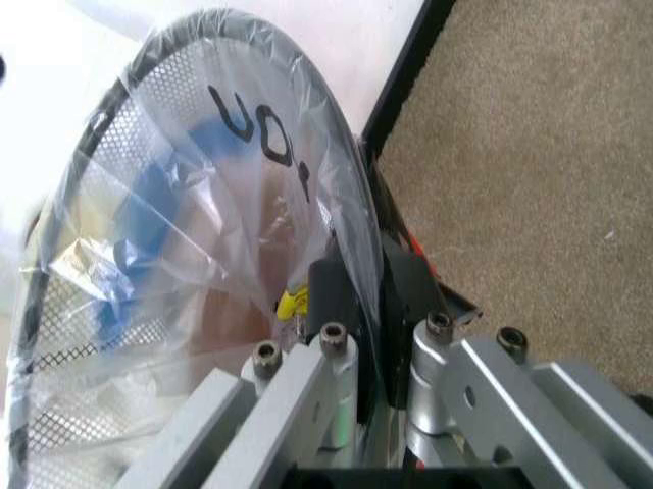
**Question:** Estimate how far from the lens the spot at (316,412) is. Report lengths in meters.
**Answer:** 0.078

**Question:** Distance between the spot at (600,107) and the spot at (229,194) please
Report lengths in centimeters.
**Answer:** 39.7

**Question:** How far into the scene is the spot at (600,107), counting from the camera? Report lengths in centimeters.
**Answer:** 35.1

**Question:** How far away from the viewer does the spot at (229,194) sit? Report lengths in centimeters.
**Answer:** 19.1

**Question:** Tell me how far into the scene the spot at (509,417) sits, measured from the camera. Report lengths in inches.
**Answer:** 2.6

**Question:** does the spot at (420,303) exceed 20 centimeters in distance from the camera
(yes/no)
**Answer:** No

